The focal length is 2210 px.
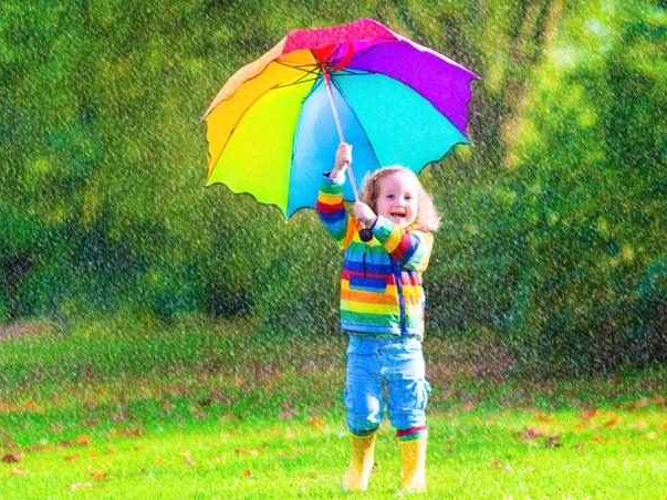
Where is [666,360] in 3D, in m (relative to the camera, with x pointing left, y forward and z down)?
(-3.21, 21.34, 1.06)

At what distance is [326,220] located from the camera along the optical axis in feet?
35.8

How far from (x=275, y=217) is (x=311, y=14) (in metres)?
2.79

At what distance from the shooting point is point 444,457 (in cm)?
1464

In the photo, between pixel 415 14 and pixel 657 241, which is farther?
pixel 415 14

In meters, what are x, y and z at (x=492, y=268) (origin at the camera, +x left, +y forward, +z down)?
(-1.69, 23.47, 0.19)

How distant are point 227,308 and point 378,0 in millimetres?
7476

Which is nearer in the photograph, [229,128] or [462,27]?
[229,128]

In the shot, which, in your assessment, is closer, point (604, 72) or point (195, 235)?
point (604, 72)

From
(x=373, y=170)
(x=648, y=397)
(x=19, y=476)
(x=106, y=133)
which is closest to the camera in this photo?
(x=373, y=170)

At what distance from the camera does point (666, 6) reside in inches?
853

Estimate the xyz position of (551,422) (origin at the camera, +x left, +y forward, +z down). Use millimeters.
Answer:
(-1712, 17374, 1351)

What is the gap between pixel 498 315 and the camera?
85.4 ft

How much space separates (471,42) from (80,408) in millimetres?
11274

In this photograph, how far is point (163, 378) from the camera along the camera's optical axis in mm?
25751

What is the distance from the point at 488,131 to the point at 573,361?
798 cm

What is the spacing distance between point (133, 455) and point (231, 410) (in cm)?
447

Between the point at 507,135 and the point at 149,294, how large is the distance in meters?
8.34

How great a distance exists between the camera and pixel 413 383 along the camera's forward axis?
35.2 feet

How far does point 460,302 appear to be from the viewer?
27952mm

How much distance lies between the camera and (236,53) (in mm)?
29798

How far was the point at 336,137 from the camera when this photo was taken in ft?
38.7

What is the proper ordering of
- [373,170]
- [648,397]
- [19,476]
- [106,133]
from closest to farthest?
1. [373,170]
2. [19,476]
3. [648,397]
4. [106,133]
